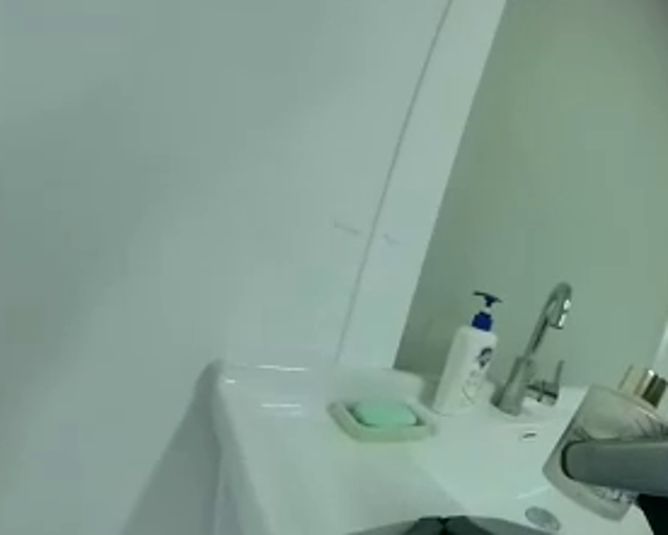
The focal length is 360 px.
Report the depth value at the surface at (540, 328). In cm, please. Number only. 58.2
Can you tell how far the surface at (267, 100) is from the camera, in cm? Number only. 46.9
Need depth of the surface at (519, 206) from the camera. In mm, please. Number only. 779
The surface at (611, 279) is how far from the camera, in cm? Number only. 97.3
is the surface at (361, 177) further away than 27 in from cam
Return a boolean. false
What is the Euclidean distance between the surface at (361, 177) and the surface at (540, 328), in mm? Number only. 410
